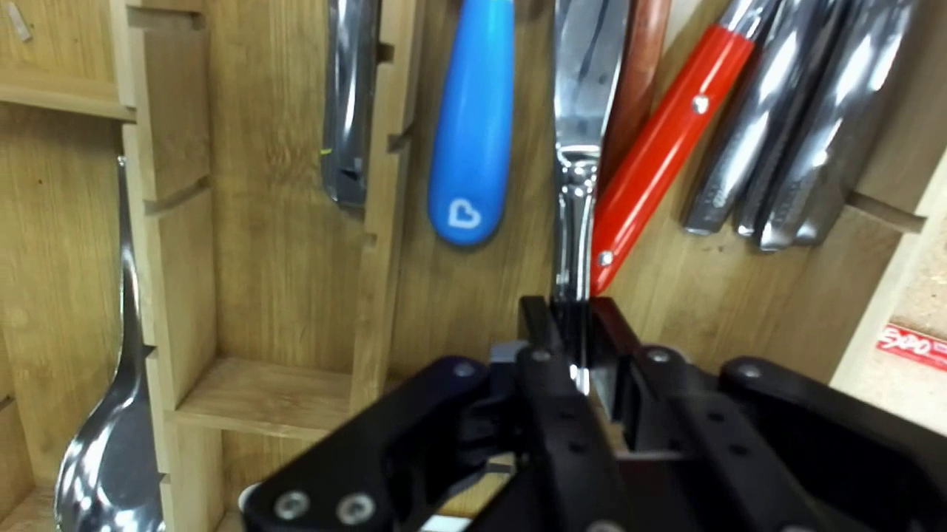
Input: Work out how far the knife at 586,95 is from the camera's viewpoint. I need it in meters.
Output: About 0.149m.
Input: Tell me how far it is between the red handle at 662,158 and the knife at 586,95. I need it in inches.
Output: I get 1.2in.
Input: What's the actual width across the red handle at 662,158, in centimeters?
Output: Around 1.5cm, I'd say.
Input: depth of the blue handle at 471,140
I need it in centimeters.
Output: Its depth is about 15.6cm.
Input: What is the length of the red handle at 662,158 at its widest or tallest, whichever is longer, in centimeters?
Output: close to 7.3cm
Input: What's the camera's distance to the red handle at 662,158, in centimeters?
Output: Around 15.6cm.
